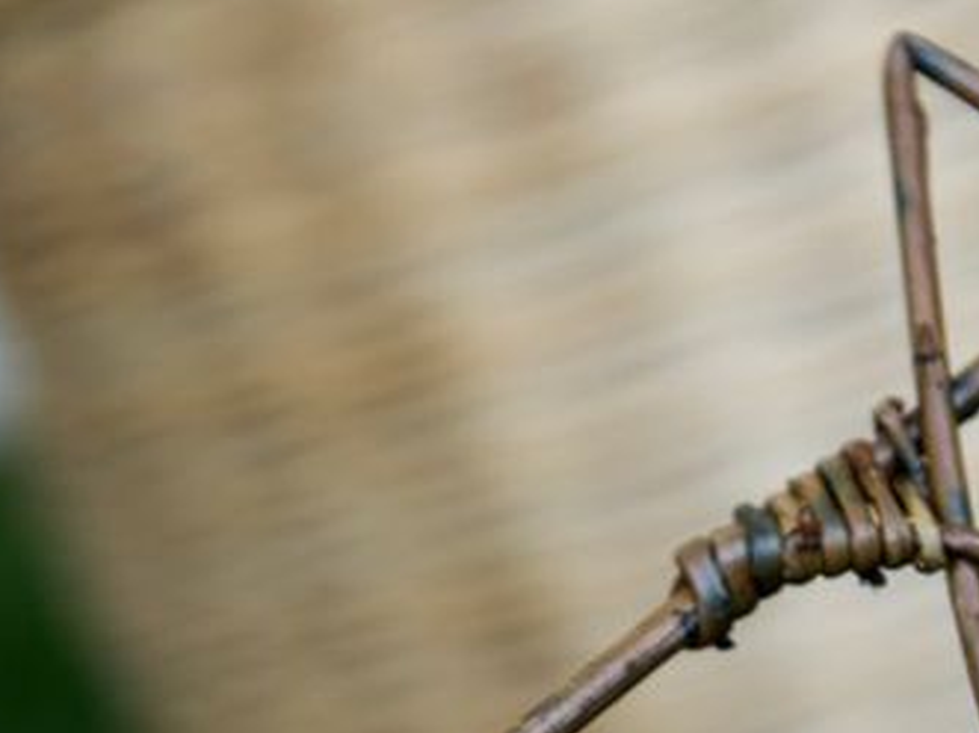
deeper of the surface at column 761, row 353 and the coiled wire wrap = surface at column 761, row 353
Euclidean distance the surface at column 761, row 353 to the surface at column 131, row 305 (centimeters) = 10
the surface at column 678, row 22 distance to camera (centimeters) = 57
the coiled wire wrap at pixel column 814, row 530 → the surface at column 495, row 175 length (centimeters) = 18
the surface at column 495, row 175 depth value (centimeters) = 58
